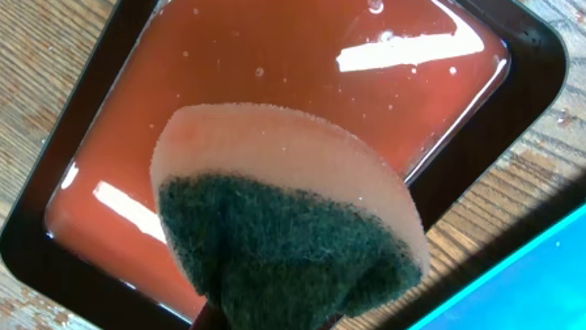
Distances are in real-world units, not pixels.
A straight line from point x=4, y=143 to point x=186, y=51 would be 136mm long.
distance from point x=148, y=4 to point x=408, y=77 is roughly 143mm
The photo places point x=408, y=77 at a depth of 232mm.
Point x=4, y=143 is at a depth of 251mm.
Along the camera's viewing axis, point x=331, y=21 is 221mm out.
Checking point x=148, y=4 against point x=306, y=320, the one with less depth is point x=306, y=320.
